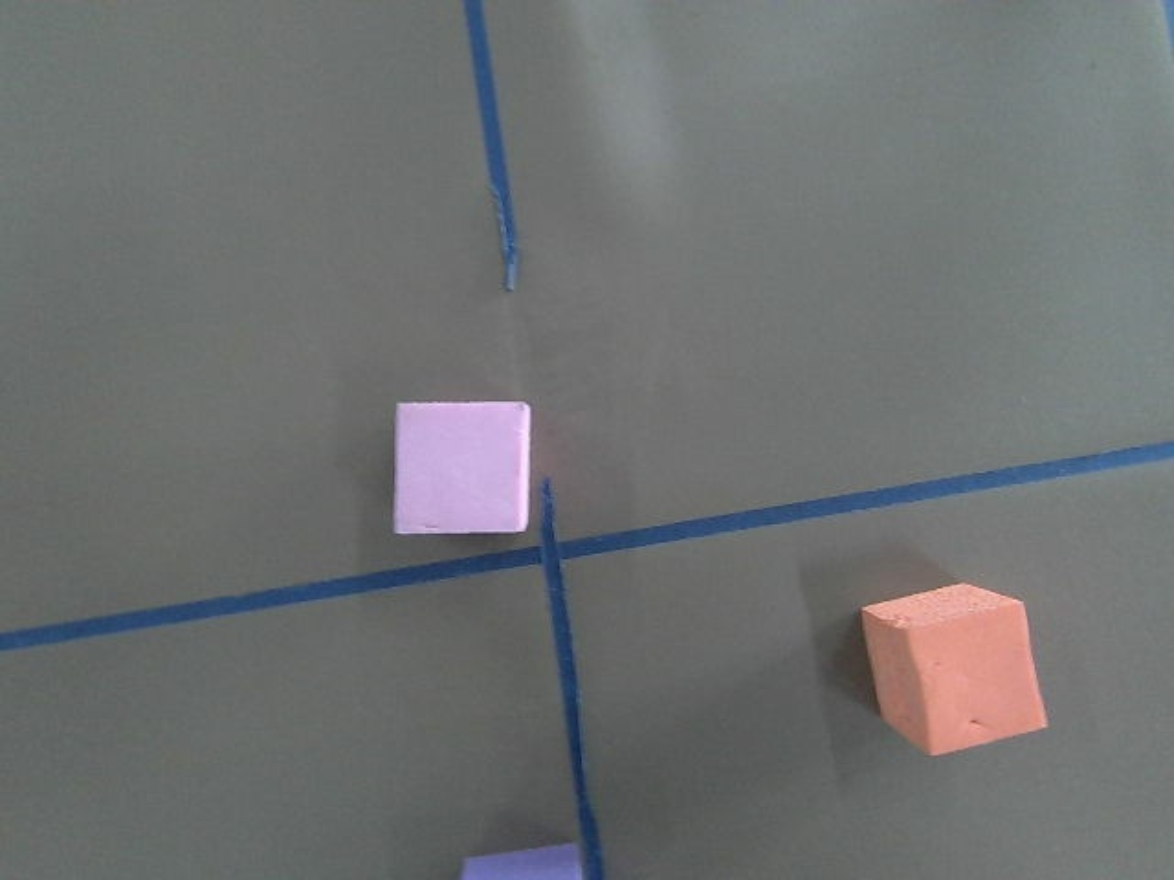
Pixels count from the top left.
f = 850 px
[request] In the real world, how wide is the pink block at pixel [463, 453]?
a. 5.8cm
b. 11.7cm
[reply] a
